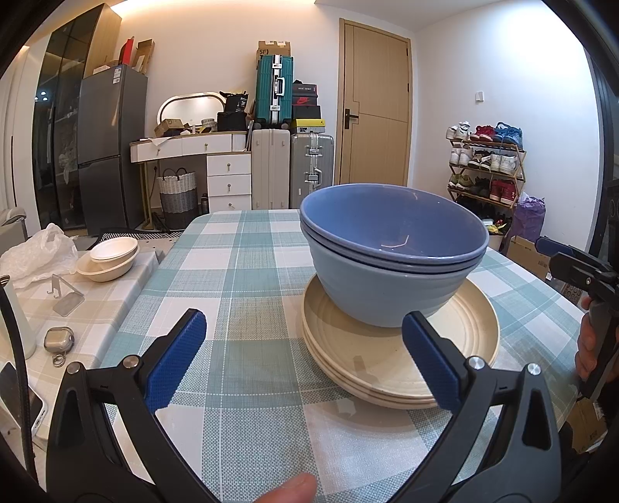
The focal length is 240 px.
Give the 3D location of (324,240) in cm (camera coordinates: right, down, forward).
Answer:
(1.3, -0.1, 15.0)

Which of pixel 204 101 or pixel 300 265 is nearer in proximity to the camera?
pixel 300 265

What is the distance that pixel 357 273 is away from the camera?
13.9 centimetres

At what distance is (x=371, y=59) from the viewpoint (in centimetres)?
195.8

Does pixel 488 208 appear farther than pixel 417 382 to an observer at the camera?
Yes

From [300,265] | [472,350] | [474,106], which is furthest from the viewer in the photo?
[474,106]

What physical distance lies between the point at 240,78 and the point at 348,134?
1.215 m

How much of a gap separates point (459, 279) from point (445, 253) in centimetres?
9.8

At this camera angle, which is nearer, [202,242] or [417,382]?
[417,382]

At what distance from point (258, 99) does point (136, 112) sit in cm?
108.0

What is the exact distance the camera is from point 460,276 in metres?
0.126

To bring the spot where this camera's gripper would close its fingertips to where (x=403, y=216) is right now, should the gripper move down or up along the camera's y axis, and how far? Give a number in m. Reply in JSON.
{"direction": "up", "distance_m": 0.066}

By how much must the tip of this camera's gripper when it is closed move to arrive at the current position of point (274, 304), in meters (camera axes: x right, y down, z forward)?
(-0.033, 0.036, 0.137)

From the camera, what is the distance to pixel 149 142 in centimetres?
140.6

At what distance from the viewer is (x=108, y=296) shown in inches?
13.97

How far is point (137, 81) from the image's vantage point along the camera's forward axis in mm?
1302

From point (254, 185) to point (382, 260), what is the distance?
1756 mm

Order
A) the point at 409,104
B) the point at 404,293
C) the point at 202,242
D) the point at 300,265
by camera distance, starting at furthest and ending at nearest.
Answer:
the point at 409,104 → the point at 202,242 → the point at 300,265 → the point at 404,293

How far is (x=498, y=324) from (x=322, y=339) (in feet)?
0.625

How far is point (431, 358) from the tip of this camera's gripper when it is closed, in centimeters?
7.6

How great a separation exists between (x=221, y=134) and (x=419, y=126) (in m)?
2.156

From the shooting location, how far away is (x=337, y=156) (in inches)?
91.43

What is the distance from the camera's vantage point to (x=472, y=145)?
145.4 centimetres

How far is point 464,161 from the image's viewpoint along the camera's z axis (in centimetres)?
149.6

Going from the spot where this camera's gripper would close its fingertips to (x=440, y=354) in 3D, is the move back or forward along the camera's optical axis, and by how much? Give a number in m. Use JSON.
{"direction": "back", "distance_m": 0.062}

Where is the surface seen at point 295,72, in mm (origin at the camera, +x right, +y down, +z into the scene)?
(-71, -1619, 1861)

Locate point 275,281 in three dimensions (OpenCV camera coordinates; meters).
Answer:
(-0.037, 0.052, 0.316)
